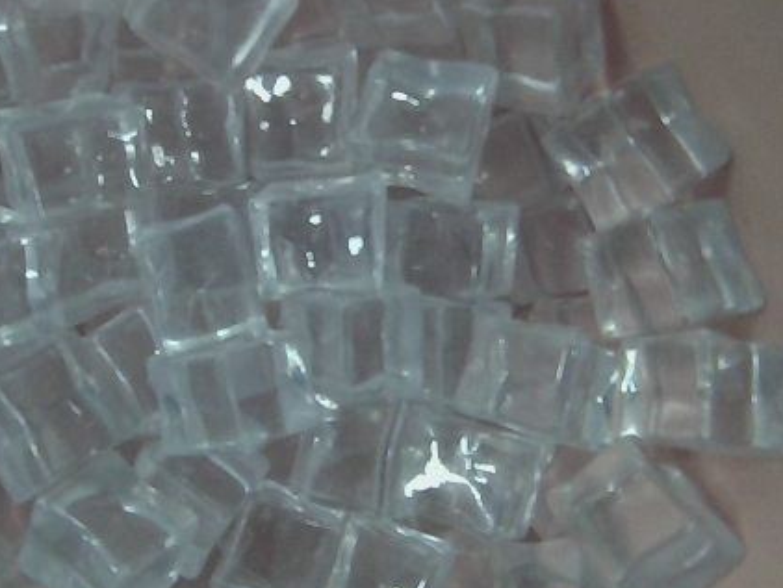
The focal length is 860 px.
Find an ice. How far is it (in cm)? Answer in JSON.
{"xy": [423, 112], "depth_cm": 18.8}
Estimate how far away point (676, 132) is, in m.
0.186
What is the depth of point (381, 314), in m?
0.183
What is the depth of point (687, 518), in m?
0.178
